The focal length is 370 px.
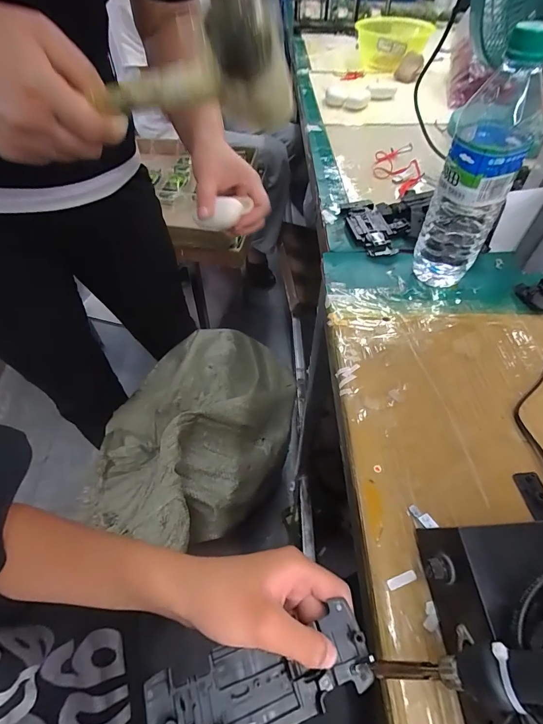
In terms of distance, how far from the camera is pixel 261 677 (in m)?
0.214

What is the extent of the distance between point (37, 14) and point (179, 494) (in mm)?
427

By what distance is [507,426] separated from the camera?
1.017 feet

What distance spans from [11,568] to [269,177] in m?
1.168

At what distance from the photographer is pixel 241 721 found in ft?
0.668

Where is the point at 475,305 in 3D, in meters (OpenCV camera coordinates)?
(0.232, -0.064, 0.410)

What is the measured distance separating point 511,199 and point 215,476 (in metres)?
0.538

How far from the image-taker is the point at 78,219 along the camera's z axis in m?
0.516

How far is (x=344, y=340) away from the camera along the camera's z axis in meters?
0.374

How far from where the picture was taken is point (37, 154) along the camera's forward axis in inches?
10.55

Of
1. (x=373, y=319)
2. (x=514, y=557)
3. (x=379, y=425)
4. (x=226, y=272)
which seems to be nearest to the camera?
(x=514, y=557)

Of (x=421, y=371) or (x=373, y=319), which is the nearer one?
(x=421, y=371)

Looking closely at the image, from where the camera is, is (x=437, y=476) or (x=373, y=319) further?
(x=373, y=319)

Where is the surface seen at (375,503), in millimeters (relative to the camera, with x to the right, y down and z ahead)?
(79, 108, 279)

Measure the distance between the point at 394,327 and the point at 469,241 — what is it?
0.116 meters

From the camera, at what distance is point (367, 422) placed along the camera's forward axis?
1.046ft

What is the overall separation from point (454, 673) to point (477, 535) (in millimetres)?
70

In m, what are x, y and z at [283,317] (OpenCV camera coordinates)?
(0.049, -0.180, 1.488)

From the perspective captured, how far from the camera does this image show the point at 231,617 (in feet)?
0.707

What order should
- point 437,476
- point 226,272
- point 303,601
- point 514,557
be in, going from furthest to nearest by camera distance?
point 226,272, point 437,476, point 303,601, point 514,557

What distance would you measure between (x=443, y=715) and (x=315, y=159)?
2.265 ft

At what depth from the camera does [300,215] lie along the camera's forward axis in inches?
69.00

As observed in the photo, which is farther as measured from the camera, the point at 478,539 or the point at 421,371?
the point at 421,371
